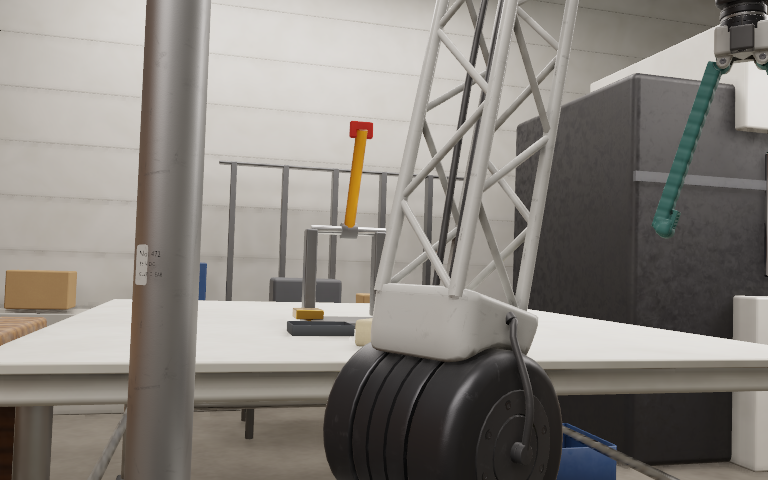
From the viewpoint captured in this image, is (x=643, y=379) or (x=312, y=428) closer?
(x=643, y=379)

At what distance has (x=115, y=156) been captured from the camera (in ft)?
14.876

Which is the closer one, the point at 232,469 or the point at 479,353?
the point at 479,353

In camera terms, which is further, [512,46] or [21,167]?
[512,46]

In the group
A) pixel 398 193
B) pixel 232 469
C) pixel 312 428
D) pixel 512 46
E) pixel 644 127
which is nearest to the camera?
pixel 398 193

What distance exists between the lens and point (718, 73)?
3.335 ft

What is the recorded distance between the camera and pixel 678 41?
18.802ft

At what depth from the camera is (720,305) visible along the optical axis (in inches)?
132.86

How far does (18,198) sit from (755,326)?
441.8 cm

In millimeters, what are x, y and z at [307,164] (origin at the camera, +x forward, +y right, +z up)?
(4871, -560, 552)

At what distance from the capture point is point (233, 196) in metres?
4.483

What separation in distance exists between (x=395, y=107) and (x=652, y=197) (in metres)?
2.300

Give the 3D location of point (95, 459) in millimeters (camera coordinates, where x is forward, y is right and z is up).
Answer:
(3103, -1345, -1023)

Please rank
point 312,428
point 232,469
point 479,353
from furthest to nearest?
point 312,428 > point 232,469 > point 479,353

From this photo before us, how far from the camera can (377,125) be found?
5017 millimetres

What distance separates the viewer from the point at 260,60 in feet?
15.770

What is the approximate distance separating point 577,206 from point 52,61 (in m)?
3.526

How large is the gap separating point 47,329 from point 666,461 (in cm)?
288.6

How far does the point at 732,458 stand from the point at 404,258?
8.248 ft

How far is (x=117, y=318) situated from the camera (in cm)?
199.1

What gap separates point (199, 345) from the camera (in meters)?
1.416

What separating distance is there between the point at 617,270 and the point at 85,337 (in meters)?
2.624

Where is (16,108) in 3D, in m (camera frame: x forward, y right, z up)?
(4.386, -2.421, 0.866)
